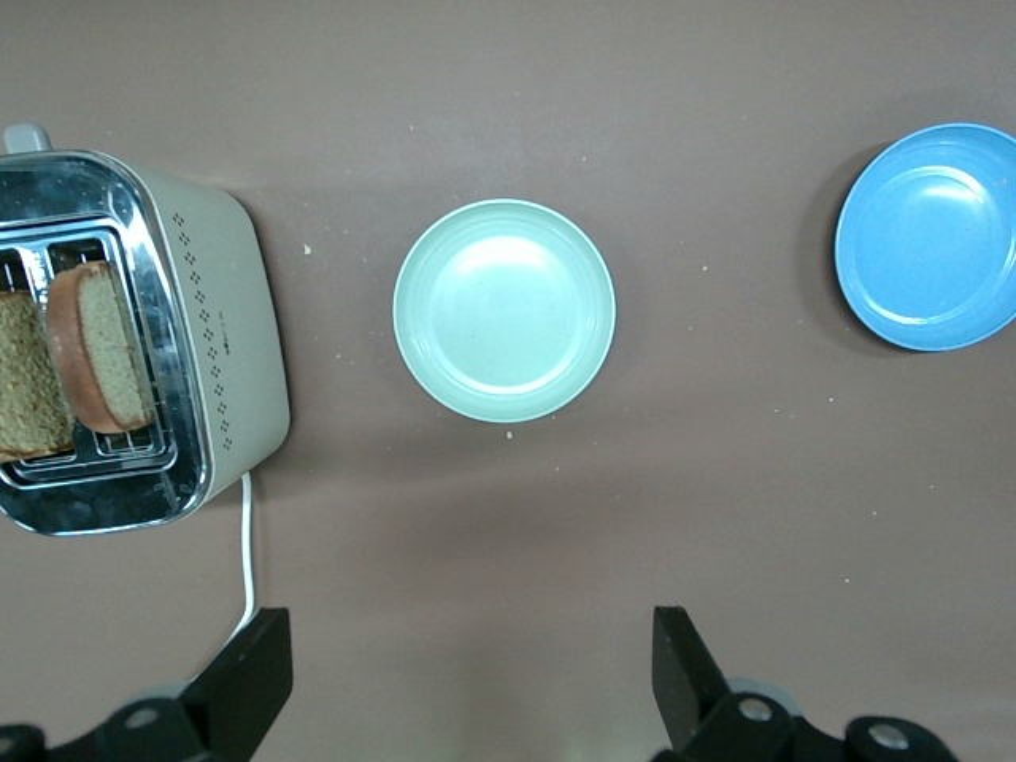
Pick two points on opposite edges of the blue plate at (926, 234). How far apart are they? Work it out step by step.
Physical span ≈ 19.5 cm
Edge pixels: (925, 129), (925, 350)
Span in pixels = 350 − 129 = 221 px
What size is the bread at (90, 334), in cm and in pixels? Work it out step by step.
Physical span ≈ 9.8 cm
Edge pixels: (71, 270), (119, 432)
Span in pixels = √((119 − 71)² + (432 − 270)²) = 169 px
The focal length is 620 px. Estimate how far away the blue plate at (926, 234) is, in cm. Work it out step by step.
Distance = focal length × physical span ÷ span in pixels = 620 × 19.5 ÷ 221 = 54.7 cm
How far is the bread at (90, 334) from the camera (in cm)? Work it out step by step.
Distance = focal length × physical span ÷ span in pixels = 620 × 9.8 ÷ 169 = 36.0 cm
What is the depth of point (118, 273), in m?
0.385
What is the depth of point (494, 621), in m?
0.630
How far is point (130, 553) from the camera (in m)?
0.611
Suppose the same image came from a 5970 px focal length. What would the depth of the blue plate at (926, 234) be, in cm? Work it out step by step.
Distance = focal length × physical span ÷ span in pixels = 5970 × 19.5 ÷ 221 = 526.8 cm
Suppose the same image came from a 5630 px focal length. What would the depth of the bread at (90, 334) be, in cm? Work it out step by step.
Distance = focal length × physical span ÷ span in pixels = 5630 × 9.8 ÷ 169 = 326.5 cm
